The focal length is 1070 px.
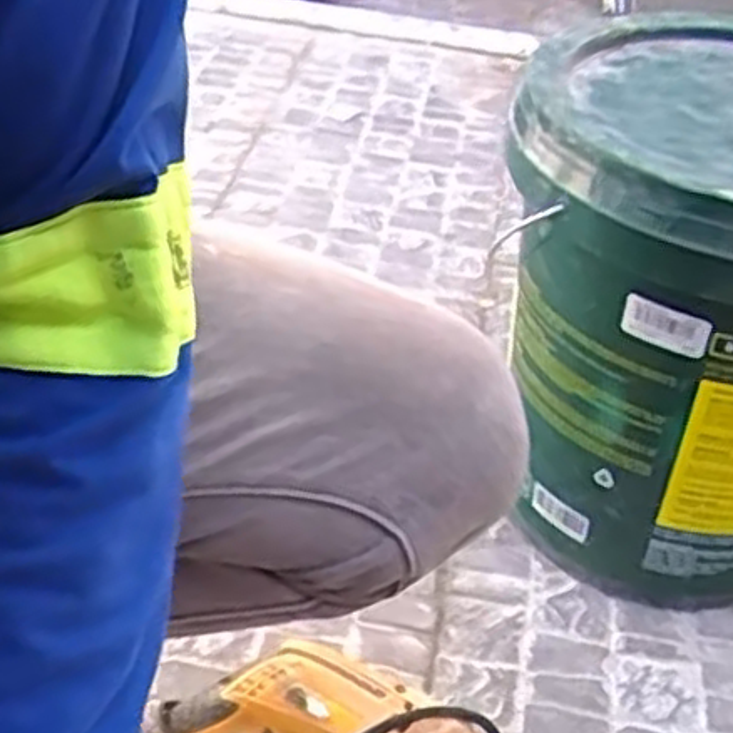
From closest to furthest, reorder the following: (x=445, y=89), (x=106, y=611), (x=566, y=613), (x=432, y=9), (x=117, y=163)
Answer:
(x=117, y=163)
(x=106, y=611)
(x=566, y=613)
(x=445, y=89)
(x=432, y=9)

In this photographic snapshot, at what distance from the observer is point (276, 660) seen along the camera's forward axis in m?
0.624

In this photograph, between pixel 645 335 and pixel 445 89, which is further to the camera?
pixel 445 89

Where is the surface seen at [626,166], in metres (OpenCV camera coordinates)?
(0.135, -0.103, 0.559)

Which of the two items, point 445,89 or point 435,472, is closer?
point 435,472

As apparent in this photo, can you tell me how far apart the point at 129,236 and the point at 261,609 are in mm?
237

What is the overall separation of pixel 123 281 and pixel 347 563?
0.647 feet

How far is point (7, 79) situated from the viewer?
0.815 feet

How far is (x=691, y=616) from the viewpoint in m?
0.750

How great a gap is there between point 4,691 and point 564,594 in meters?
0.532

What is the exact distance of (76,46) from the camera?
0.253 metres

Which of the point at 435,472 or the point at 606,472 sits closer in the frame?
the point at 435,472

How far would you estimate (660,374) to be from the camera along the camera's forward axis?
626 millimetres

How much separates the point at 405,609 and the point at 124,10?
55.2 cm

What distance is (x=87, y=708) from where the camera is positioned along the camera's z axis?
308 mm

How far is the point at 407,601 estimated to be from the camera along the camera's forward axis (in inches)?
29.70

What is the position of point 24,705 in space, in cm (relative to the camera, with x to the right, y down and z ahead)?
(-9.5, 9.4, 29.5)

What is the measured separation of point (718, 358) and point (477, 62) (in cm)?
109.4

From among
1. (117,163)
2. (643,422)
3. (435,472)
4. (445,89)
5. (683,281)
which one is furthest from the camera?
(445,89)

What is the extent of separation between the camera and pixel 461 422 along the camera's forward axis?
0.456 m

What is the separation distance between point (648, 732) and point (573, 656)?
7.4 cm

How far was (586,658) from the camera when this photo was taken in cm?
71.0

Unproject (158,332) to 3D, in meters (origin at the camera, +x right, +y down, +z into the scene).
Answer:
(-0.055, -0.008, 0.292)
